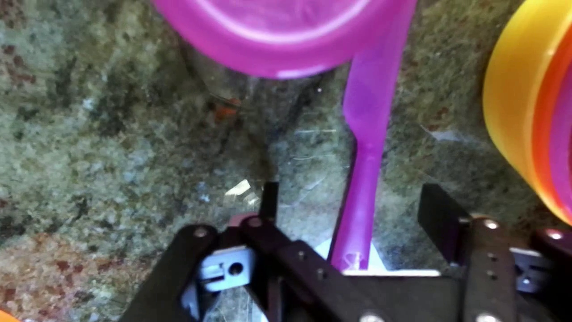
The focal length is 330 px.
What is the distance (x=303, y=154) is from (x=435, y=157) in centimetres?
6.9

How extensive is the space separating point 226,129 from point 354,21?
0.101 metres

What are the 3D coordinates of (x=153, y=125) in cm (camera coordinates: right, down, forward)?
(-6.2, -1.7, 15.2)

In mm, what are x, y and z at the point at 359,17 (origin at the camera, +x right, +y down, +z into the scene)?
(14, -28, 63)

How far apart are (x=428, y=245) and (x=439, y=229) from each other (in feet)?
0.178

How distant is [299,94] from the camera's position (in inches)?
5.95

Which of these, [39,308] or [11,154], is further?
[39,308]

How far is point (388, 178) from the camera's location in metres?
0.171

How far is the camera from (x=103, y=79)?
14.2 centimetres

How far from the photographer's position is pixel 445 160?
17.0 centimetres

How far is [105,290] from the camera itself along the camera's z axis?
0.606 ft

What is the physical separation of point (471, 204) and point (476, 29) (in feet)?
0.299

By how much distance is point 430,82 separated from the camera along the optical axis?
154 millimetres

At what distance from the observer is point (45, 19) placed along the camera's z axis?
0.433 feet

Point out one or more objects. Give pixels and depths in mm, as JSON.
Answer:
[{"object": "purple knife", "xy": [372, 134], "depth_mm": 158}, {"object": "counter", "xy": [134, 156], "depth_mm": 156}]

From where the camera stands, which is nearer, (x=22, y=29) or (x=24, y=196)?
(x=22, y=29)

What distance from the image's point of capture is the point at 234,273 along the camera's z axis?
0.116 m

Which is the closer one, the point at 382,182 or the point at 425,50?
the point at 425,50
